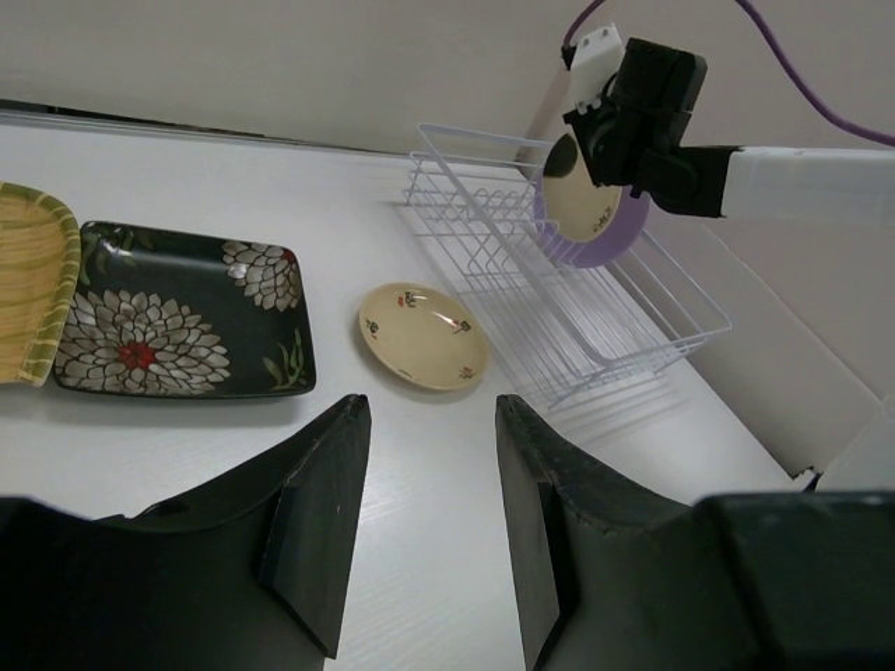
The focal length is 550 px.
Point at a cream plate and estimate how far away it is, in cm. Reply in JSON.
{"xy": [417, 329], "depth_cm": 61.0}
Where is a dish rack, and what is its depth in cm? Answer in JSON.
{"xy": [645, 292], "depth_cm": 92.3}
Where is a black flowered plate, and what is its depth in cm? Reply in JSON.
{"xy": [190, 315], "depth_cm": 48.3}
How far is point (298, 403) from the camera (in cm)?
48.3
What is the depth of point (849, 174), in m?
0.40
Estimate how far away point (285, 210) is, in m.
0.65
